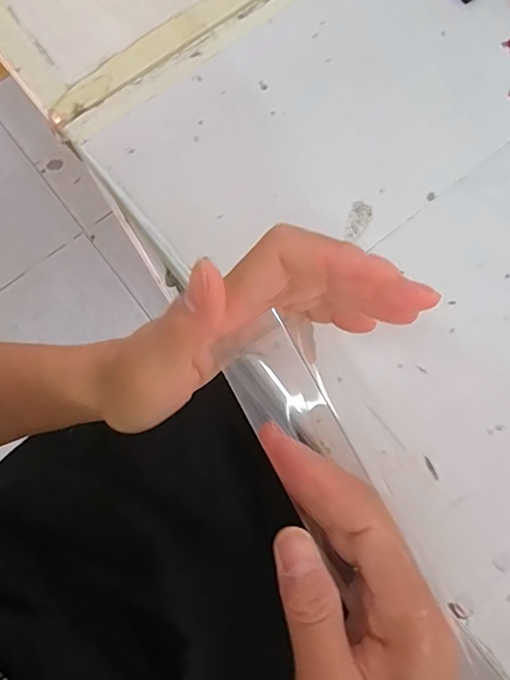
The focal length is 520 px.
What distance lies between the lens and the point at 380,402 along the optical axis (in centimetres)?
29.5

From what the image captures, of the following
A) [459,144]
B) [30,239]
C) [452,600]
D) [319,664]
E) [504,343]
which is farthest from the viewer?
[30,239]

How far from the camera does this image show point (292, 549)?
192 millimetres

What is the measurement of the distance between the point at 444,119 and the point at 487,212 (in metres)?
0.070

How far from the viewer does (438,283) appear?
0.310 meters

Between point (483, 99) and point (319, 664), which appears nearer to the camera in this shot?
point (319, 664)

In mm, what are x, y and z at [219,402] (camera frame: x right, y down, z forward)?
(-33, 57, 476)

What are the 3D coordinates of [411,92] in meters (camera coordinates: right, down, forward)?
(0.104, -0.164, 0.339)

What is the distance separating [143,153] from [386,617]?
0.282 metres

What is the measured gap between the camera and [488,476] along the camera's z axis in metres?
0.287

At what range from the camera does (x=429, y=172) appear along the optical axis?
1.069ft

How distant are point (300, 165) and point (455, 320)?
13.4 centimetres

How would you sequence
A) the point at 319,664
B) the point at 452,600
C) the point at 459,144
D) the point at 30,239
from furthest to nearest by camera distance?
the point at 30,239
the point at 459,144
the point at 452,600
the point at 319,664

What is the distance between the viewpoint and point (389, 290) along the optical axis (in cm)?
20.6

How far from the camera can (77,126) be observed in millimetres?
328

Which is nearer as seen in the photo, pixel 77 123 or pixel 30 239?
pixel 77 123

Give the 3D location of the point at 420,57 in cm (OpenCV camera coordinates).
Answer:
(11.2, -19.1, 34.5)

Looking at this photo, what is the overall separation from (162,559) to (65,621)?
0.076 m

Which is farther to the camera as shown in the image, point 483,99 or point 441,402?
point 483,99

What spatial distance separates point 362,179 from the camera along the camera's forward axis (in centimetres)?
32.3

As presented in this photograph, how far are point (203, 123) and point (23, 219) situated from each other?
972 millimetres

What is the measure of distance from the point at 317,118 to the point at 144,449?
31.1 centimetres

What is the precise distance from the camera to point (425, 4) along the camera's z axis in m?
0.353
